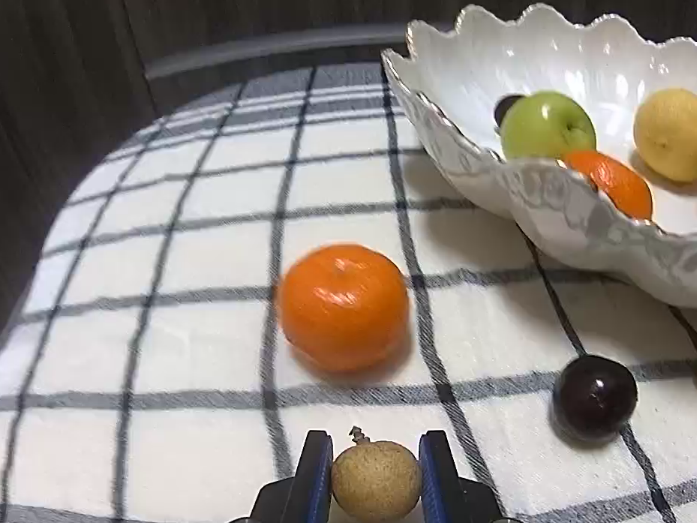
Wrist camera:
If the small tan fruit @ column 374, row 476 and the lemon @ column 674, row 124 were towed in a line straight toward the camera, would the lemon be in front?
Options: no | yes
no
If the orange @ column 340, row 300 had been mistakenly moved to exactly where the lemon is, which way would it need to go back in the image, left or right?
Options: right | left
left
For someone opposite the camera, to bring the orange @ column 340, row 300 closer to the dark plum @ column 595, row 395, should I say move it to your right or left?
Options: right | left
left
If a cloth were dragged sideways across the view toward the right, which would be the final one it met, the dark plum or the small tan fruit @ column 374, row 476?
Options: the small tan fruit | the dark plum
the dark plum
Suppose something hits the lemon on the side opposite the small tan fruit @ column 374, row 476. Does the lemon move right or left in the image?
Options: left | right
left
